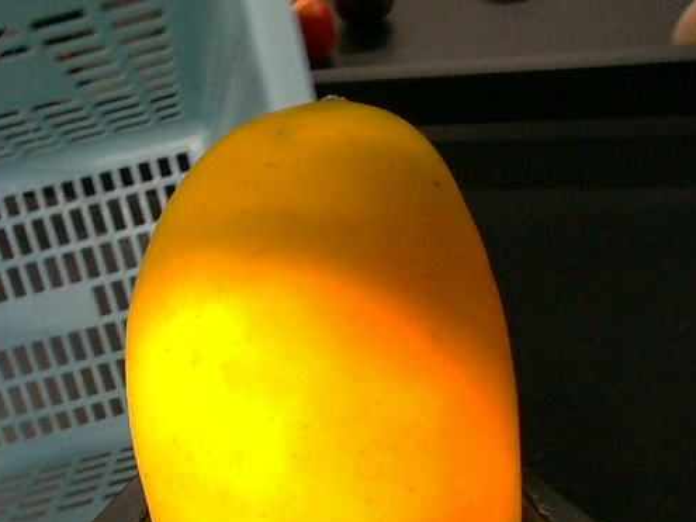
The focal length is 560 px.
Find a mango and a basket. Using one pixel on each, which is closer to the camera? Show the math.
Mango: pixel (322, 407), depth ≈ 6.6 cm
Basket: pixel (13, 141), depth ≈ 33.9 cm
Depths: 6.6 < 33.9
Closer: mango
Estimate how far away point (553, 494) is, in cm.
8.1
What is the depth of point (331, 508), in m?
0.067
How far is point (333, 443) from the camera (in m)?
0.066
